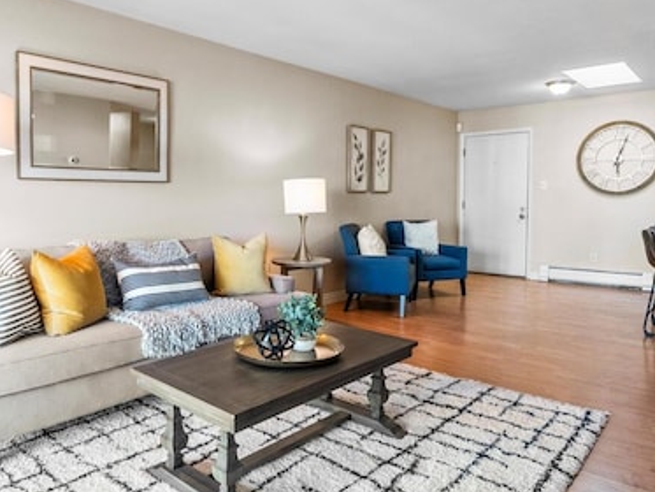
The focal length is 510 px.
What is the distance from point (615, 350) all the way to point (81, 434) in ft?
11.9

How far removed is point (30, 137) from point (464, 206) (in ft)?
20.0

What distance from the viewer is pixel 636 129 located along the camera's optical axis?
6.28 m

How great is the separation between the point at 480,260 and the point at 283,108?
4.26m

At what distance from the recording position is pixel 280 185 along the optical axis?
4.68 metres

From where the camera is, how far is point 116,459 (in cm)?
216

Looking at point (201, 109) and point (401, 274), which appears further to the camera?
point (401, 274)

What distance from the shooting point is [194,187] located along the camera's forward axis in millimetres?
3893

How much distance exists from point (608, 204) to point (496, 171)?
4.79ft

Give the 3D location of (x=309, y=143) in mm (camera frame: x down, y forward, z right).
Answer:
(-1041, 4982, -189)

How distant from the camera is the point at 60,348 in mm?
2234

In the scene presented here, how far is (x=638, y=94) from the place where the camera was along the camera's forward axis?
621 cm

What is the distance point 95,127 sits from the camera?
3221mm

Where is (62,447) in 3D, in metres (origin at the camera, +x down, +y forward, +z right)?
(0.88, 2.25, -1.18)

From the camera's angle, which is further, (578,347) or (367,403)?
(578,347)

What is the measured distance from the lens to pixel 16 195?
2.89m

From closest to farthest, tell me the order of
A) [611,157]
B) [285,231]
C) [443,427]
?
[443,427] < [285,231] < [611,157]

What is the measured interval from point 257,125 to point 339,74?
4.26ft

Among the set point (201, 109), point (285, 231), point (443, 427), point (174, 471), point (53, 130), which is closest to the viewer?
point (174, 471)

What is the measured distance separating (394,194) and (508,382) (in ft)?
11.2

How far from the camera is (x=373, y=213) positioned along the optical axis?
5.98 m

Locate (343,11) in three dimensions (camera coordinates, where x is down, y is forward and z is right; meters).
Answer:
(-1.63, 3.37, 0.10)

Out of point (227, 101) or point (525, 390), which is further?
point (227, 101)
